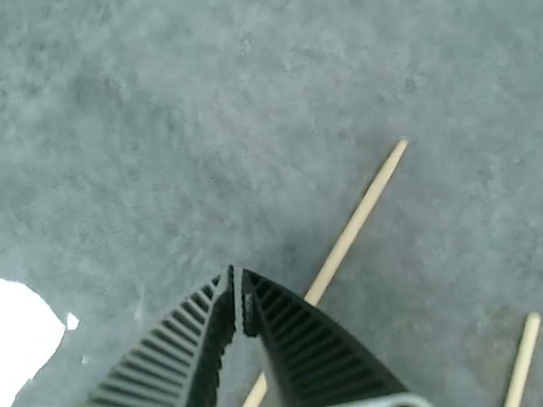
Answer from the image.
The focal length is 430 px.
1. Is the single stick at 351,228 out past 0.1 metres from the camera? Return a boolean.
True
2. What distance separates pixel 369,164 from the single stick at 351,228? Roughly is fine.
0.03 metres.
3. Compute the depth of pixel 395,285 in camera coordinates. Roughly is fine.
0.20 metres.
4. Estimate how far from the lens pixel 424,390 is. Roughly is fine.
0.20 metres.
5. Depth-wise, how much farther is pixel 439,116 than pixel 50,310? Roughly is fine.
0.05 metres.
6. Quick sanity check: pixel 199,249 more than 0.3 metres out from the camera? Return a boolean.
False
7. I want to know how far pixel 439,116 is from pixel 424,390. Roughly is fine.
0.13 metres.
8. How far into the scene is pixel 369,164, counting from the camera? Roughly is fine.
0.21 metres.
